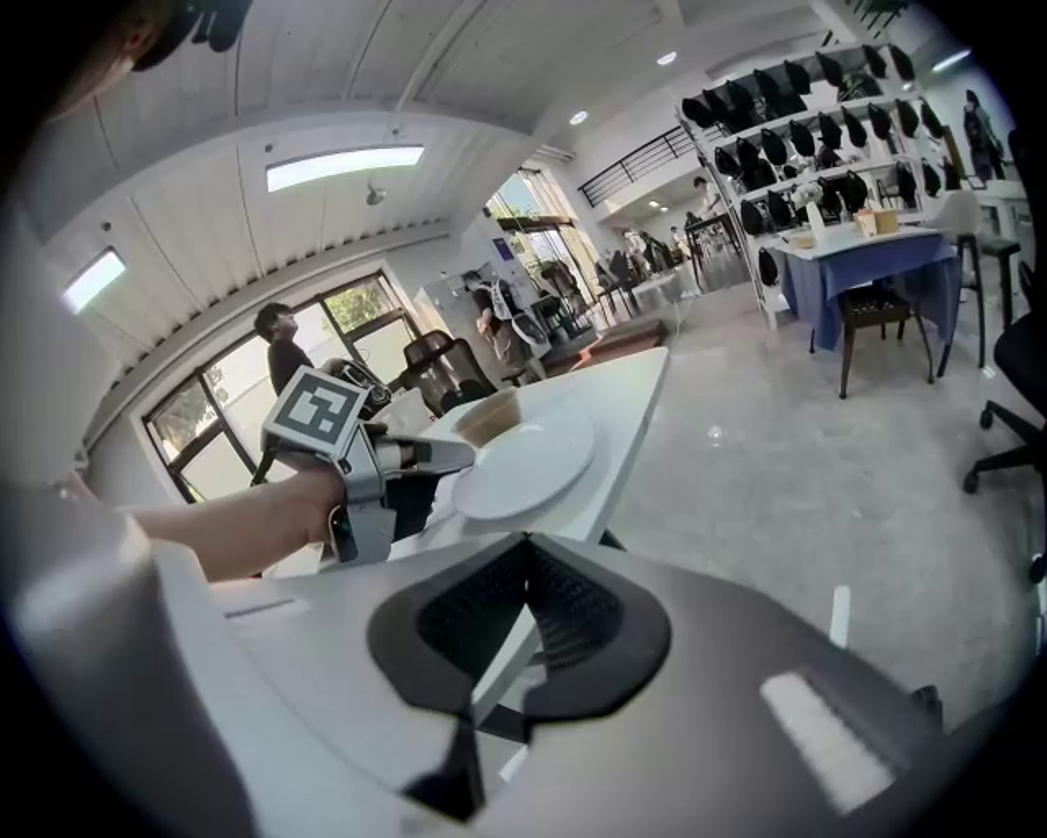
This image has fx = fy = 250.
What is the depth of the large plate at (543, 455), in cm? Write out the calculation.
Real span ≈ 16.0 cm
Edge pixels: (456, 505), (593, 429)
Span in pixels = √((593 - 456)² + (505 - 429)²) = 157 px
Distance = focal length × real span / span in pixels = 250 × 16.0 / 157 = 25.5 cm
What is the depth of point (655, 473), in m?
1.117
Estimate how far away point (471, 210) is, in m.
2.930
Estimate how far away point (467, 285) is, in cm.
299.3
